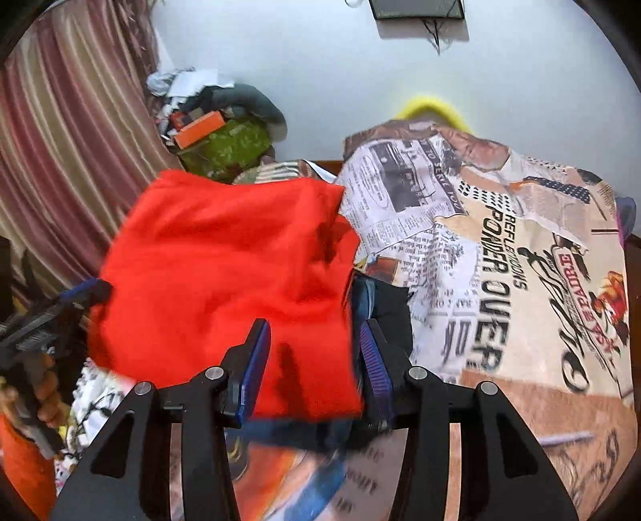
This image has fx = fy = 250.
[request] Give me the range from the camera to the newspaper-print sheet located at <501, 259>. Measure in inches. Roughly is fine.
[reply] 11
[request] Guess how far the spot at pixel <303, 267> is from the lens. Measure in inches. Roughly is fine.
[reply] 7
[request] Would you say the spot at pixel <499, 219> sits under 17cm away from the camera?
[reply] no
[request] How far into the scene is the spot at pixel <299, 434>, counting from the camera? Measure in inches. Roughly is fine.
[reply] 6
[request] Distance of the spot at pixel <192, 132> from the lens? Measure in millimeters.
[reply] 1022
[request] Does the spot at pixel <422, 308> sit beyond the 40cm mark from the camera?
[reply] no
